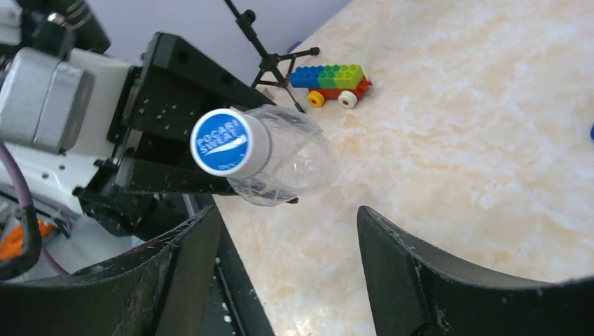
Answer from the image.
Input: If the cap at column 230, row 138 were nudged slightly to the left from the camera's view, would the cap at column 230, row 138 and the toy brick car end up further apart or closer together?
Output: further apart
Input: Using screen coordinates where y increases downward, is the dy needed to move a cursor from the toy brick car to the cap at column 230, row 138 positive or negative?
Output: positive
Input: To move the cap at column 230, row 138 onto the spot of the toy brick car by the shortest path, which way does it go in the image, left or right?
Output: right
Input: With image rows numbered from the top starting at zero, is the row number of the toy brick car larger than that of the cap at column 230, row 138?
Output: no
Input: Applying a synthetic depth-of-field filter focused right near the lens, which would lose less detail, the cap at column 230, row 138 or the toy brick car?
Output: the cap
